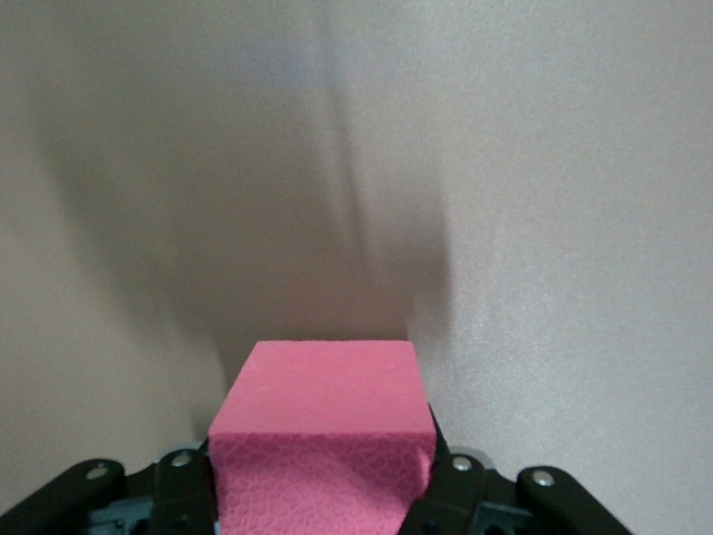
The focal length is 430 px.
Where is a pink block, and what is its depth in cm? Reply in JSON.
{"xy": [323, 434], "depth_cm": 10.9}
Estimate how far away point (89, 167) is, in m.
0.16
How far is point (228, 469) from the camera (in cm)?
11.0
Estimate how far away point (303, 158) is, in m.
0.16
